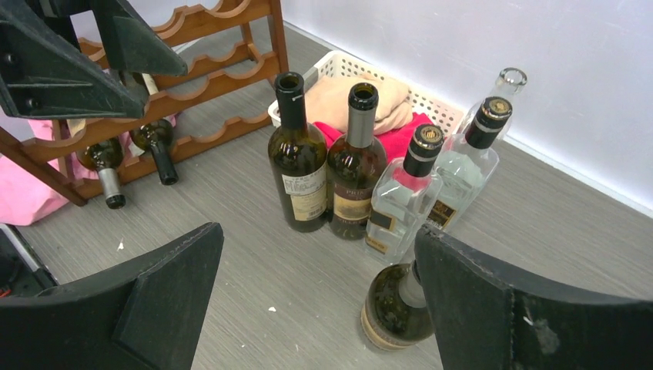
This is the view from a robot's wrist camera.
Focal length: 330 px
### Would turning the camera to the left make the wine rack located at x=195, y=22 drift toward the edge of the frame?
No.

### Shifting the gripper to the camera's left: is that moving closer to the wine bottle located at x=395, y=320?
No.

